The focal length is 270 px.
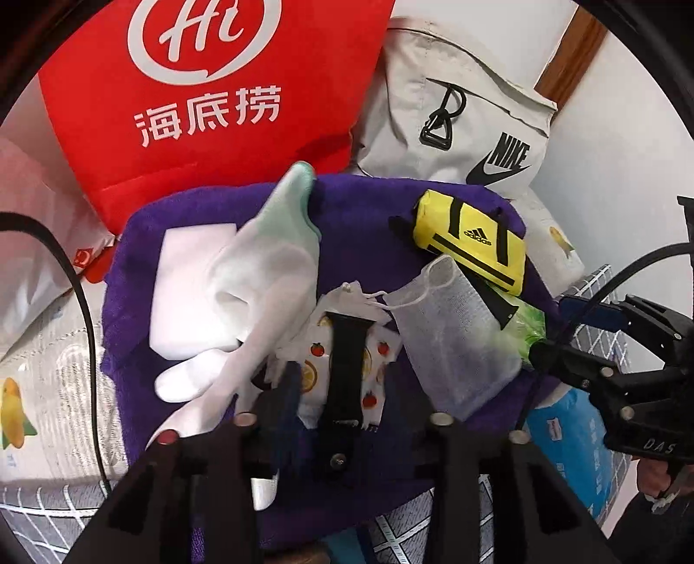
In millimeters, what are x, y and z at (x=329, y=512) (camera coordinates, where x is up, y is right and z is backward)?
(-96, -6, -94)

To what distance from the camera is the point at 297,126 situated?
0.506ft

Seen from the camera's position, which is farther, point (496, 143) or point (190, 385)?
point (496, 143)

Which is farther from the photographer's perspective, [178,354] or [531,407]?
[531,407]

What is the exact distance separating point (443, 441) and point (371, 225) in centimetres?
18.3

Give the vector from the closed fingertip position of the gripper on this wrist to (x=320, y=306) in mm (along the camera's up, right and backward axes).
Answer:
(32, -11, -12)

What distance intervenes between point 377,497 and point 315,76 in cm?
23.9

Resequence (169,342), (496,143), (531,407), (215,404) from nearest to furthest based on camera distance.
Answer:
(215,404) < (169,342) < (531,407) < (496,143)

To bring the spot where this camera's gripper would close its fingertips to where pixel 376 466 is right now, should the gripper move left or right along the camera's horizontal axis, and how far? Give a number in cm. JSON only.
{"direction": "right", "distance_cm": 2.0}

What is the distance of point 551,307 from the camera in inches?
7.61

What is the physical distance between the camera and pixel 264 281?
0.119 m

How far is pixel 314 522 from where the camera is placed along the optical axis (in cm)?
8.9

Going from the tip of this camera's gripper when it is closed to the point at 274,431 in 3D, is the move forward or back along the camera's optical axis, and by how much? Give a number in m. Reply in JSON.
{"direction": "back", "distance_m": 0.063}

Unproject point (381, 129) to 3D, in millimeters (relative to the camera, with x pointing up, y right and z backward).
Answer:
(154, 35, -201)

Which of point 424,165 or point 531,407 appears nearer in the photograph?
point 531,407

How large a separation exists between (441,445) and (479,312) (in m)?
0.127

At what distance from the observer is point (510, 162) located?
23.4cm

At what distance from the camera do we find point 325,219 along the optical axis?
20.3 centimetres

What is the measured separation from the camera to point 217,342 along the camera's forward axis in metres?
0.123

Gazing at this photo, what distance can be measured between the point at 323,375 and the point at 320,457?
0.048m

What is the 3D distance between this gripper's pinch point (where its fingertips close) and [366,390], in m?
0.028

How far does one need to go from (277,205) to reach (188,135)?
0.091m

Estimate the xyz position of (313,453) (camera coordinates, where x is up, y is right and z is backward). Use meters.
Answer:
(-0.084, -0.016, -0.130)

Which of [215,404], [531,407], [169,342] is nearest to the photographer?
[215,404]

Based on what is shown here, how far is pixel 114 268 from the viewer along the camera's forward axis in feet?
0.391

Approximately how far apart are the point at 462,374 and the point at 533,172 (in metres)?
0.340

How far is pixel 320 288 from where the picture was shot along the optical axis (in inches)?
7.17
